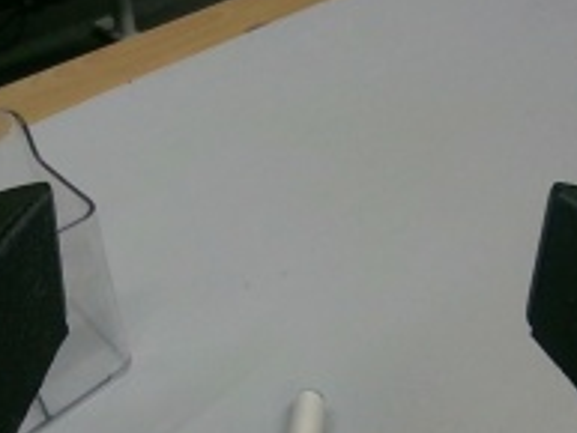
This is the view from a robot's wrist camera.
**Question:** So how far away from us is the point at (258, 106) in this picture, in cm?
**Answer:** 44.3 centimeters.

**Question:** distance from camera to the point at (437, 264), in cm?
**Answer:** 32.9 centimeters.

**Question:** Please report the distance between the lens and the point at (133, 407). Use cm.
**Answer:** 26.5 centimeters.

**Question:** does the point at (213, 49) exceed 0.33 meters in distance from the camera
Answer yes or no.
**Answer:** Yes.

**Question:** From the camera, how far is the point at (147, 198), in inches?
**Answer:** 14.6 inches.

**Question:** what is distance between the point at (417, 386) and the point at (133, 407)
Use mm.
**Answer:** 120 millimeters.

